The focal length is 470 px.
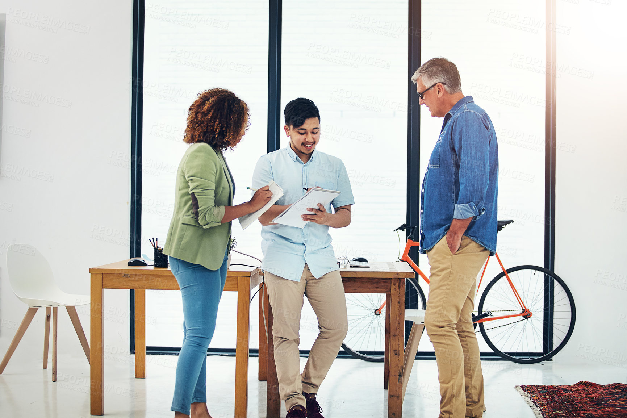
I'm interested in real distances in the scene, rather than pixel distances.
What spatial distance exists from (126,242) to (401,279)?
2.10 meters

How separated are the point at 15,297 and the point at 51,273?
50cm

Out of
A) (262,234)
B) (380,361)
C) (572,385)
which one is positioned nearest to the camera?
(262,234)

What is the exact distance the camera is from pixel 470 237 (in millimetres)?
1934

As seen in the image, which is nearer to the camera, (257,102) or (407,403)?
(407,403)

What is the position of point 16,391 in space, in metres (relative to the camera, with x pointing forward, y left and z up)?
(2.59, 1.65, -1.01)

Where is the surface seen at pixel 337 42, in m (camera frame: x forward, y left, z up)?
(3.45, -0.17, 1.23)

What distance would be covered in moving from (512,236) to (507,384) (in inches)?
42.1

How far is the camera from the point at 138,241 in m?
3.49

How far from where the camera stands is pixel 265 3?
3467mm

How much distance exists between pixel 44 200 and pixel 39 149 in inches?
14.9

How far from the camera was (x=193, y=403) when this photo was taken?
2.07 metres

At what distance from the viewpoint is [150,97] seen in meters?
3.50

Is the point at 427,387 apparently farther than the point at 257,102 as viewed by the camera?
No

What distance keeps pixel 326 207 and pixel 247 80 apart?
171 cm

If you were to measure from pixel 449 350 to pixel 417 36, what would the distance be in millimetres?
2379

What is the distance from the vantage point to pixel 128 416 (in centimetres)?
229

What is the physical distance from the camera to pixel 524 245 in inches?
134

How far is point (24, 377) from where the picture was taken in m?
2.84

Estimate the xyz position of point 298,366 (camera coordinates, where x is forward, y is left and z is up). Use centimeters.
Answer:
(207, 7, -70)

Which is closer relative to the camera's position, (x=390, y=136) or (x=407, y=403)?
(x=407, y=403)

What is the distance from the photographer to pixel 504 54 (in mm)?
3395

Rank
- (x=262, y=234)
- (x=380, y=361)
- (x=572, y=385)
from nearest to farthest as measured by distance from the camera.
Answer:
(x=262, y=234) → (x=572, y=385) → (x=380, y=361)
